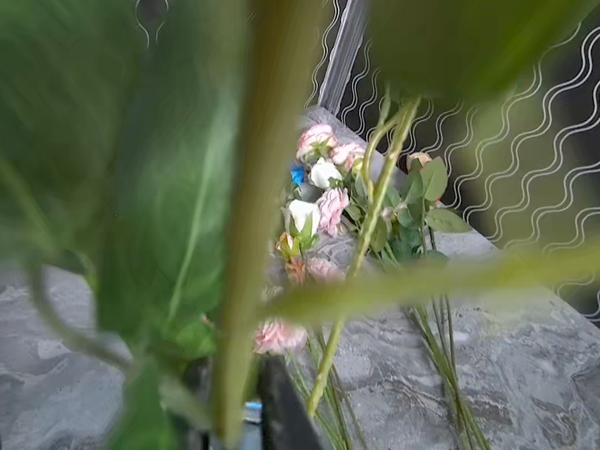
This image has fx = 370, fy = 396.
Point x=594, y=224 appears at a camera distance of 24.7 in.
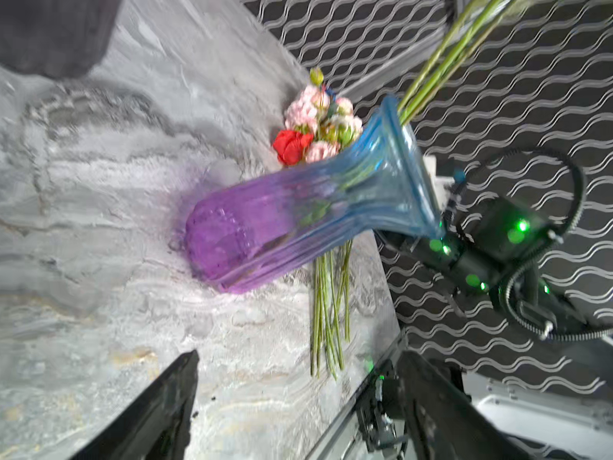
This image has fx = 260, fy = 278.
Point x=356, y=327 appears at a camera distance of 20.3 in.
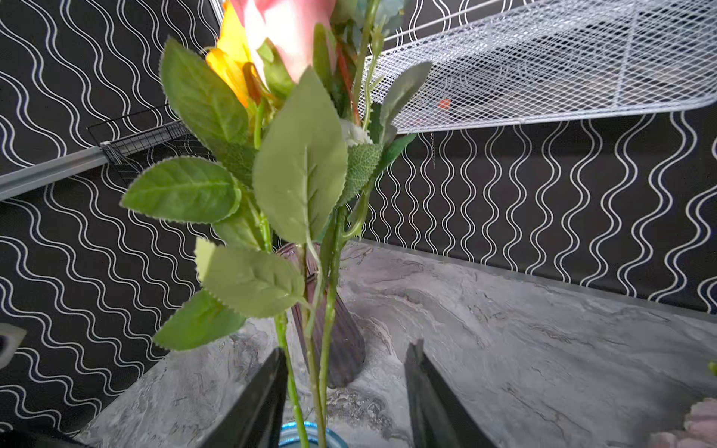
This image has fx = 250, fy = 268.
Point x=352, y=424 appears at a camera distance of 14.0 in.
